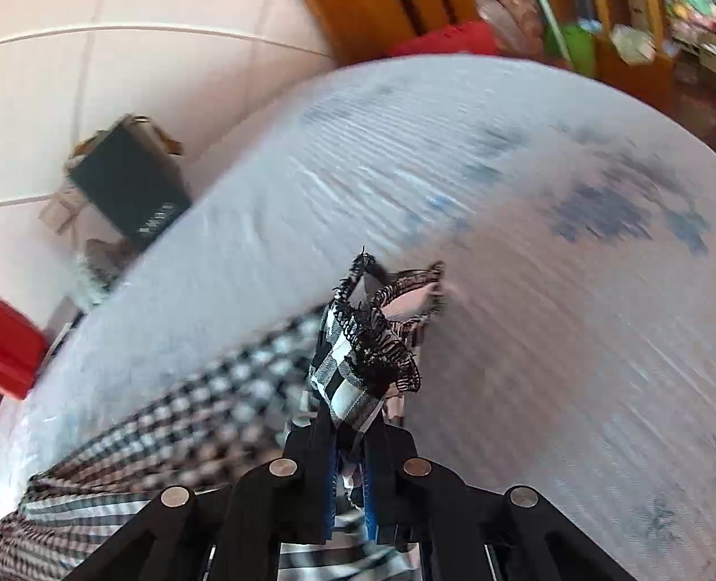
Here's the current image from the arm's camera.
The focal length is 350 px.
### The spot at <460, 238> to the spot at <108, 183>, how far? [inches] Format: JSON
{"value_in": 18.1}

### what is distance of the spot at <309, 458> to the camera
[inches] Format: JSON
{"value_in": 3.1}

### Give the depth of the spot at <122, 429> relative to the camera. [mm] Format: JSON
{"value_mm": 261}

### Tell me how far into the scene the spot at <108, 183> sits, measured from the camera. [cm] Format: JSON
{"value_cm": 38.3}

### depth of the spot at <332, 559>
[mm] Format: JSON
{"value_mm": 130}

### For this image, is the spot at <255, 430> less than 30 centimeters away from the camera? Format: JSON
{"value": true}

